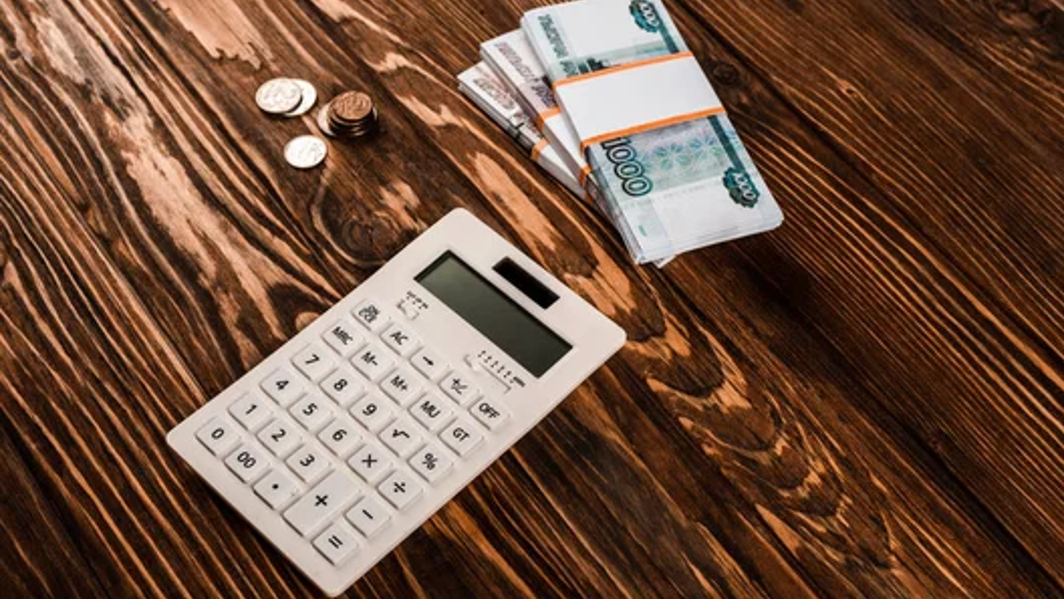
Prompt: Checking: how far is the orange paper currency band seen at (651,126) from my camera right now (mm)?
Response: 864

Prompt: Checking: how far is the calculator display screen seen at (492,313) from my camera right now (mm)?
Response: 801

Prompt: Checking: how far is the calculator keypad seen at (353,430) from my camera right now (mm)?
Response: 761

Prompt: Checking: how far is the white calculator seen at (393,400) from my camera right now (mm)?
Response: 771

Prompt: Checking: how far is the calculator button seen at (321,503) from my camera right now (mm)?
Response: 745

